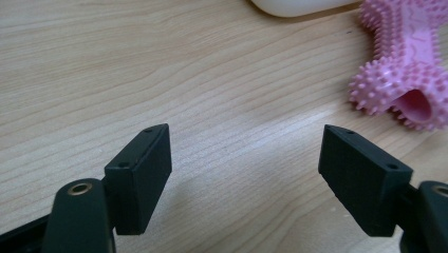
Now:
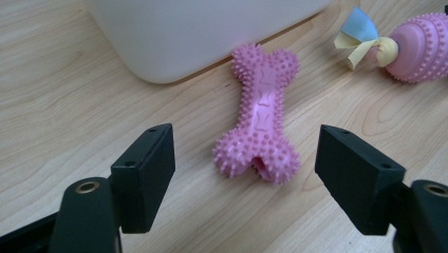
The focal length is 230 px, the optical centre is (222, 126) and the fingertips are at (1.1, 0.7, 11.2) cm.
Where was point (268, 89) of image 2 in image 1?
[422, 25]
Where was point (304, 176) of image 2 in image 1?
out of view
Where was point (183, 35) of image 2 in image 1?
out of view
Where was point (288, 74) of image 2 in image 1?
[440, 18]
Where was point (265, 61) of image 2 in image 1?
[412, 1]
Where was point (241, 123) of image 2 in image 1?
[390, 54]
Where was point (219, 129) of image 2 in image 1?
[344, 69]
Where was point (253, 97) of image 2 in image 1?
[402, 31]
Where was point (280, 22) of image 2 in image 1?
out of view
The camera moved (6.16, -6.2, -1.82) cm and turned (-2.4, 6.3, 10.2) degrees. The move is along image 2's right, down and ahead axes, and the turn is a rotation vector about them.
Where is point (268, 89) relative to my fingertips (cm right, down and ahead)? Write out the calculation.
In image 1: (422, 25)
Lens distortion: small
Corrected for the turn = (422, 25) rotated by (2.4, -6.3, -10.2) degrees = (365, -8)
Disparity in x = 365 − 268 = 97 px
Pixels from centre = 365 − 222 = 143 px
Depth = (focal length × move right − pixels from centre × move ahead) ÷ disparity = (230 × 6.16 − 143 × (-1.82)) ÷ 97 = (1416.8 − (-260.26)) ÷ 97 = 1677.06 ÷ 97 = 17.3 cm
Right of the camera = (x − centre x) × depth ÷ focal length = (268 − 222) × 17.3 ÷ 230 = 3.5 cm
Down from the camera = (y − centre y) × depth ÷ focal length = (89 − 126) × 17.3 ÷ 230 = -2.8 cm
From the fingertips = (right, down, depth) − fingertips = (3.5, -2.8, 17.3) − (1.1, 0.7, 11.2) = (2.4, -3.5, 6.1) cm
Between the fingers? no
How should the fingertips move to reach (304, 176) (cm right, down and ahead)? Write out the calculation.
In image 1: out of view, so can't triangulate
Estimated depth ≈ 16.9 cm
Right of the camera = (x − centre x) × depth ÷ focal length = (304 − 222) × 16.9 ÷ 230 = 6.0 cm
Down from the camera = (y − centre y) × depth ÷ focal length = (176 − 126) × 16.9 ÷ 230 = 3.7 cm
From the fingertips = (right, down, depth) − fingertips = (6.0, 3.7, 16.9) − (1.1, 0.7, 11.2) = (4.9, 3.0, 5.7) cm
Between the fingers? no
